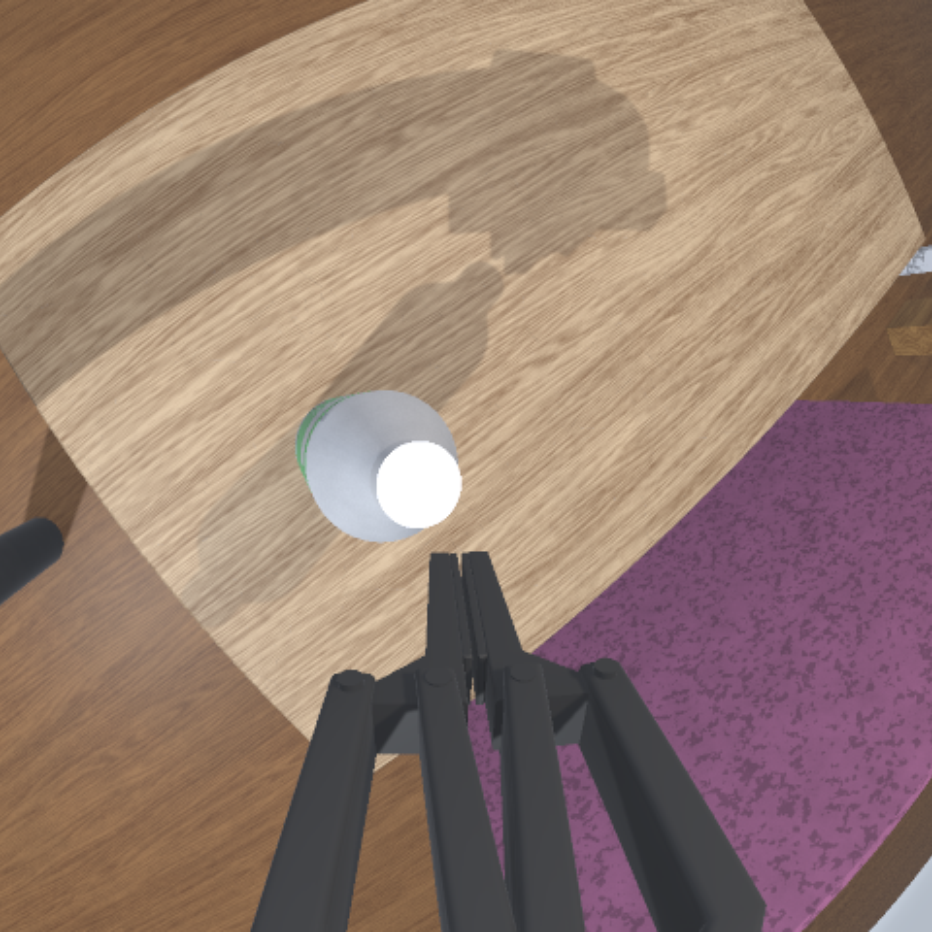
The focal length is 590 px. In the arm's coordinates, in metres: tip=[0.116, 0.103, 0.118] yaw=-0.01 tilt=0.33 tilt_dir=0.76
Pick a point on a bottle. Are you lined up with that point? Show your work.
Bottle: at (397, 476)
Going straight down, the gripper lands at: (392, 516)
Gap right in the image ≈ -0.004 m
Gap up in the image ≈ 0.019 m
Image right, in the arm's axes = (cos(yaw), sin(yaw)) = (cos(-0.01), sin(-0.01)) = (1.000, -0.010)
Image up, in the arm's axes = (-sin(yaw), cos(yaw)) = (0.010, 1.000)
Move = gap right × image right + gap up × image up = -0.004 × (1.000, -0.010) + 0.019 × (0.010, 1.000) = (-0.004, 0.019) m
New position = tip + move = (0.116, 0.103) + (-0.004, 0.019) = (0.112, 0.122) m
Length of the move = √((-0.004)² + 0.019²) = 0.019 m
Lined up (within 0.02 m)? 0.019 < 0.02, so yes
